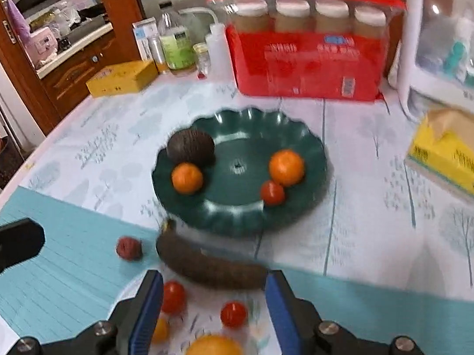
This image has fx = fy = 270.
If this scene were split into depth-ordered layers for compositing, would the layer for the red tomato at 233,315 sit below the layer for the avocado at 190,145?
A. no B. yes
A

If a depth image from this camera shows near things brighter, would the avocado appear darker than the red tomato at 233,315?
A. yes B. no
A

